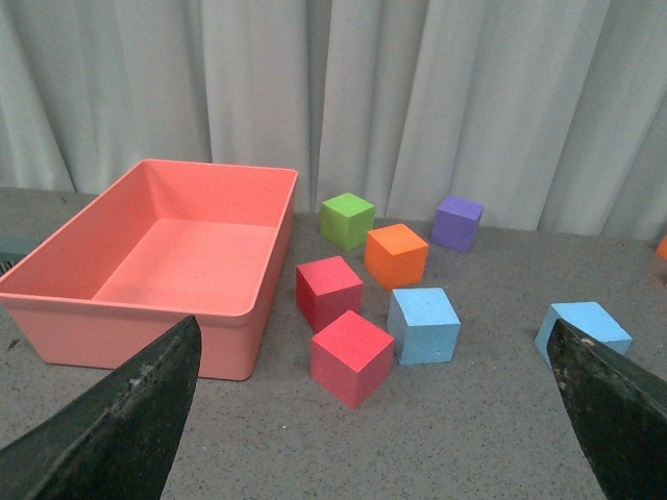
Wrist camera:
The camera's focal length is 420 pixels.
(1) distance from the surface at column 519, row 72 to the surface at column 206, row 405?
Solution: around 59.6 centimetres
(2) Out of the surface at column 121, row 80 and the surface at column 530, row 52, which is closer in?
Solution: the surface at column 530, row 52
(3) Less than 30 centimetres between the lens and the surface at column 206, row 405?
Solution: no
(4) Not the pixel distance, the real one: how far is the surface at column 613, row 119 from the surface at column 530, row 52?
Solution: around 17.5 centimetres
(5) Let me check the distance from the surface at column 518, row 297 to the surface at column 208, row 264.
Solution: around 43.6 centimetres
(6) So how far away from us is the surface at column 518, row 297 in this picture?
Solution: around 57.1 centimetres
